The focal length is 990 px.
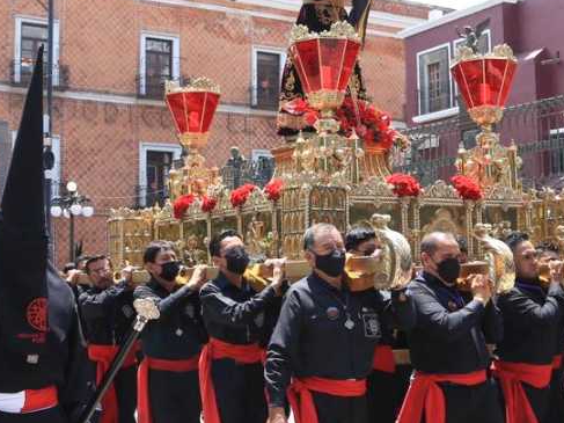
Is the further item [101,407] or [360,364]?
[101,407]

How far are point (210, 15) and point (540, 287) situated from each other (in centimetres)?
2589

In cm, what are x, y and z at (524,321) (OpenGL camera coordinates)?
(144, -65, -588)

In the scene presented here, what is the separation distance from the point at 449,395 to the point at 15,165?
8.66 feet

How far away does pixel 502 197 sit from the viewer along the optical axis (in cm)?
809

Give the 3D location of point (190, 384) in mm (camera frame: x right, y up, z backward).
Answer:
(-619, -1169, -6797)

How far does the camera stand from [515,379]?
19.6 feet

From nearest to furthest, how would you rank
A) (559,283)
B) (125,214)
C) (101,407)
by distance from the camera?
(559,283)
(101,407)
(125,214)

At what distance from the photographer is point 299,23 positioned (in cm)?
812

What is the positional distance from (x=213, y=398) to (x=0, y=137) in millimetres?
22979

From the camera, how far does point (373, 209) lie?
7193mm

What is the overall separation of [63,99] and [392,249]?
942 inches

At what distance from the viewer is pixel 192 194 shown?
30.4 feet

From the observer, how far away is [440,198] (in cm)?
754

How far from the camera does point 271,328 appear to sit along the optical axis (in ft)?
20.7

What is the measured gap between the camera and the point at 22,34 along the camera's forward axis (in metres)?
28.4

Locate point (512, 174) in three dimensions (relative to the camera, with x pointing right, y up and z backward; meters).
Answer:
(1.95, 0.31, -8.35)

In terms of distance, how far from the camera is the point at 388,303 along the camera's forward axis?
5469mm

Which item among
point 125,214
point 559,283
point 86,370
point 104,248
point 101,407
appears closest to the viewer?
point 86,370

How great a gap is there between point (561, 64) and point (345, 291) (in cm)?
2101

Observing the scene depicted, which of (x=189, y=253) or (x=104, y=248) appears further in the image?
(x=104, y=248)

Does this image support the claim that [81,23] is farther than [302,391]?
Yes

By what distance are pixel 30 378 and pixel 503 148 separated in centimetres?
542
